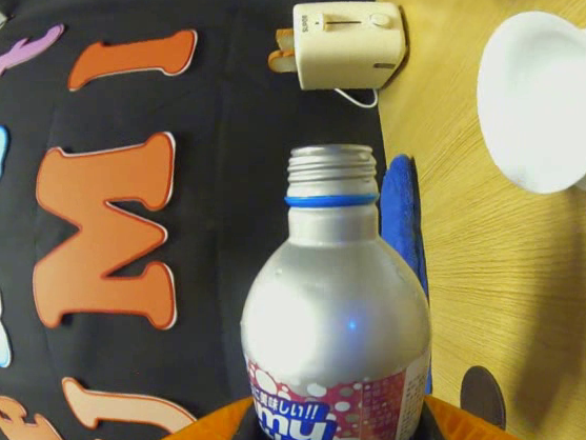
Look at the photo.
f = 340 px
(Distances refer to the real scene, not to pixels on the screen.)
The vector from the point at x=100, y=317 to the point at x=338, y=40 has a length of 618mm.
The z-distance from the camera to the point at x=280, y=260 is 100mm.
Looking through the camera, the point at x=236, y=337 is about 505mm away.
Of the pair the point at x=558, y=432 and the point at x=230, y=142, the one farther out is the point at x=230, y=142.
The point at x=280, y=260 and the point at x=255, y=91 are 558mm apart.
